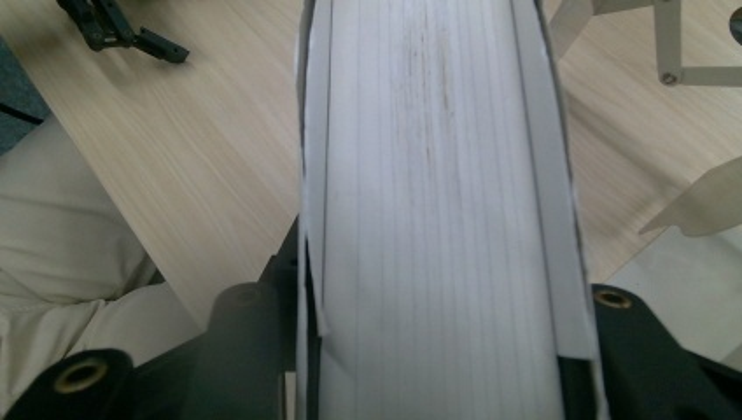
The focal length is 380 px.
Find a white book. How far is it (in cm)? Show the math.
Position in the image: (454, 310)
Opposite edges: (302, 210), (570, 208)
Size in pixels = √((570 − 302)² + (210 − 208)²) = 268 px
Physical size ≈ 5.0 cm
Depth = focal length × physical size / size in pixels = 380 × 5.0 / 268 = 7.1 cm
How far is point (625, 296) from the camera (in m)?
0.073
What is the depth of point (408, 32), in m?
0.083
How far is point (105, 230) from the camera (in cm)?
39.3
